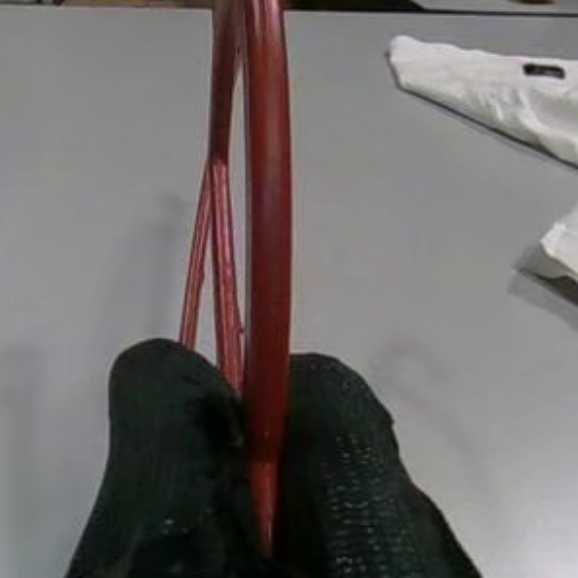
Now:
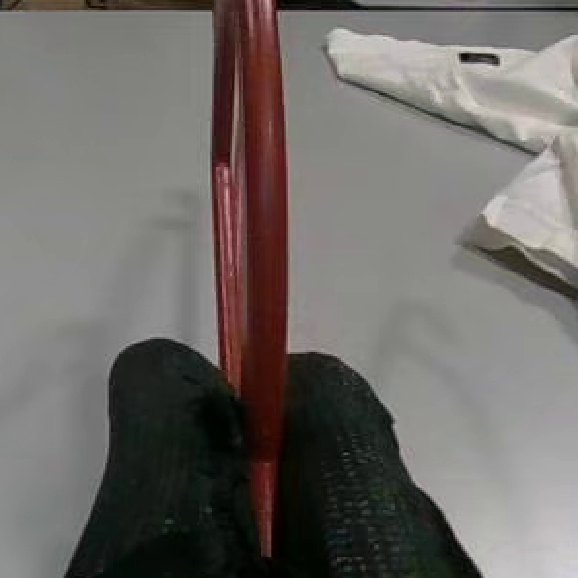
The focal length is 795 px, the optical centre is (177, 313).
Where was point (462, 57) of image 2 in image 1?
[526, 69]
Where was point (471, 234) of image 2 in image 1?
[528, 260]
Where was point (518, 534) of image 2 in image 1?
[562, 567]
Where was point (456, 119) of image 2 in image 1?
[518, 137]
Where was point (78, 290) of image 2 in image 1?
[147, 304]
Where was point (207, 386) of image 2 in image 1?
on the gripper
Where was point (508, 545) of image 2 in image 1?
out of view
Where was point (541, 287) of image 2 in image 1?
out of view
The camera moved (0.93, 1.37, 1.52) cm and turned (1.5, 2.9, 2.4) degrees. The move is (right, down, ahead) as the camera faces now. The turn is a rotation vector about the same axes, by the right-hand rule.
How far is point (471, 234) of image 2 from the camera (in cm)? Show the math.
Same point in image 1: (528, 260)
Lens distortion: small
With the camera's turn undone = (528, 260) rotated by (-1.5, -2.9, -2.4) degrees = (478, 268)
Shift in y = 268 - 234 = 34 px
Pixels from centre = 268 - 313 = -45 px
Depth = (focal length * move down - pixels from centre * move ahead) / shift = (795 * 1.37 - (-45) * 1.52) / 34 = (1089.15 - (-68.4)) / 34 = 1157.55 / 34 = 34.0 cm
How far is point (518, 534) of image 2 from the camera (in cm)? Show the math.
Same point in image 1: (562, 567)
Lens distortion: small
With the camera's turn undone = (562, 567) rotated by (-1.5, -2.9, -2.4) degrees = (527, 569)
Shift in y = 569 - 534 = 35 px
Pixels from centre = 569 - 313 = 256 px
Depth = (focal length * move down - pixels from centre * move ahead) / shift = (795 * 1.37 - 256 * 1.52) / 35 = (1089.15 - 389.12) / 35 = 700.03 / 35 = 20.0 cm
